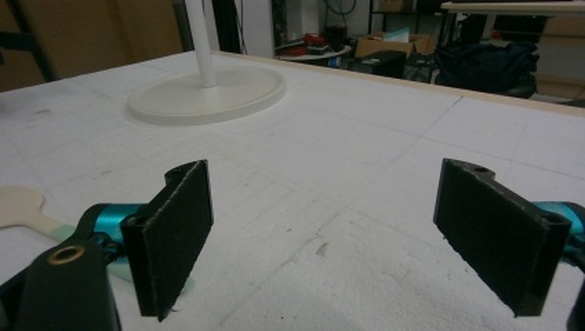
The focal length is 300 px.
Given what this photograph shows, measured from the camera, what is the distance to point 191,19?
36.3 cm

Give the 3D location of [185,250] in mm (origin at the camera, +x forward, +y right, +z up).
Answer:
(79, -28, -22)

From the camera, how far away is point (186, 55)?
2.168 feet

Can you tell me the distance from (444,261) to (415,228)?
26 mm

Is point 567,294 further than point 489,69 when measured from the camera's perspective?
No

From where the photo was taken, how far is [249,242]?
176 mm

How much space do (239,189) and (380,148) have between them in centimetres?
12.6

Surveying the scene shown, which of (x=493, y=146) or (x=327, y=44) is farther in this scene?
(x=327, y=44)

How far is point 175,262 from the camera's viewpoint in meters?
0.073

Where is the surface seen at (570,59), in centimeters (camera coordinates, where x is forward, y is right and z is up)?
(141.7, 132.1, 49.9)

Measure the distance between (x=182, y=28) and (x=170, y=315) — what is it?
168.7 cm

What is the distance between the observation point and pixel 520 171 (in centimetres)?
21.9

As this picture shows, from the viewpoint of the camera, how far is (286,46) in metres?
2.257

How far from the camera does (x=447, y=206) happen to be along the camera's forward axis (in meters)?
0.097

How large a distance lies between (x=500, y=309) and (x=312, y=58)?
2.145 metres

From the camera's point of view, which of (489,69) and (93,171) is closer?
(93,171)

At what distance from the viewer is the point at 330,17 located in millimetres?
2699
